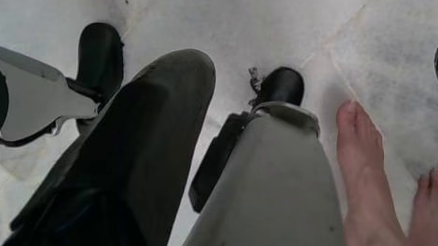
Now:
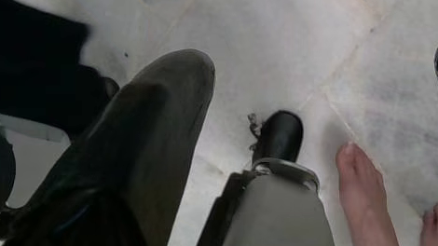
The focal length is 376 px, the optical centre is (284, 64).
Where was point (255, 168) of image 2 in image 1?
[255, 112]
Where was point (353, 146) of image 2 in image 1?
[355, 104]
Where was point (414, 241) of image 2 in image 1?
[407, 203]
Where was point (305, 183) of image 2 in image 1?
[306, 127]
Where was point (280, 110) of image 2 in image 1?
[281, 66]
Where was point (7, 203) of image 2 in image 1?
[0, 134]
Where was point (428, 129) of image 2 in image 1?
[430, 94]
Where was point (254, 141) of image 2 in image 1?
[254, 96]
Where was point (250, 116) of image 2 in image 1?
[251, 70]
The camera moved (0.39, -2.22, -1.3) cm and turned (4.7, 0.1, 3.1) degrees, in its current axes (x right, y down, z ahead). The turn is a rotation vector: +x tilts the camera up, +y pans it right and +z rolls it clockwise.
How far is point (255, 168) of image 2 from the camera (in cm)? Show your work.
In image 1: (255, 112)
Lens distortion: small
Without the rotation = (255, 112) rotated by (-4.7, -0.1, -3.1) degrees = (257, 145)
Disparity in y = 145 - 168 = -23 px
Pixels from centre = 145 - 64 = 81 px
Depth = (focal length × move down - pixels from centre × move ahead) / disparity = (376 × (-2.22) - 81 × (-1.3)) / (-23) = (-834.72 - (-105.3)) / (-23) = -729.42 / (-23) = 31.7 cm
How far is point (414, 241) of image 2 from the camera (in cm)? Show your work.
In image 1: (407, 203)
Lens distortion: small
Without the rotation = (407, 203) rotated by (-4.7, -0.1, -3.1) degrees = (419, 232)
Disparity in y = 232 - 241 = -9 px, too small to triangulate
Depth ≈ 62.7 cm
